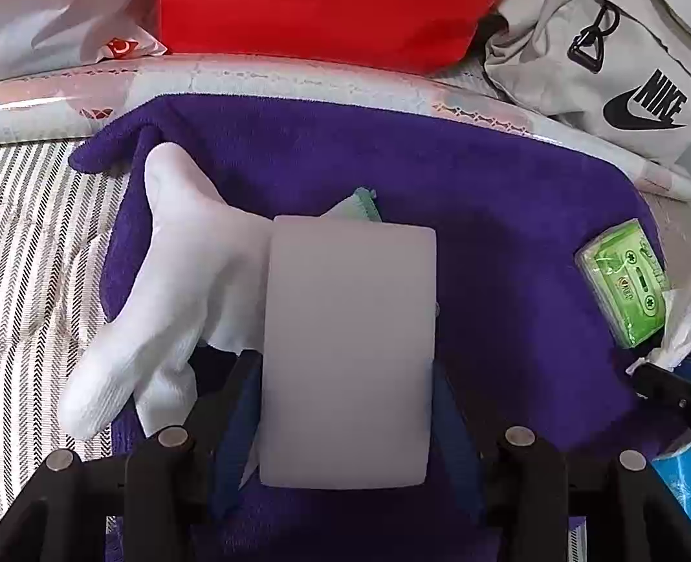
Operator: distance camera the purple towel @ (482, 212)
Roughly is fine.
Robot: 9 inches
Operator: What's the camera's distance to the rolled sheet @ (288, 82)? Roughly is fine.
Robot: 7 inches
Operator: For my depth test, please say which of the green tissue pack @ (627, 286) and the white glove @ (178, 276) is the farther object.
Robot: The green tissue pack
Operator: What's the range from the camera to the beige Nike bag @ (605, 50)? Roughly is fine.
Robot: 9 inches
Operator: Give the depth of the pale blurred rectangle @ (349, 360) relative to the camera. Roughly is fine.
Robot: 4 inches
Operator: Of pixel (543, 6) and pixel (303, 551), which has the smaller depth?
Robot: Pixel (303, 551)
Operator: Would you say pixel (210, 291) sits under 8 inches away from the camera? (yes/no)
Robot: Yes
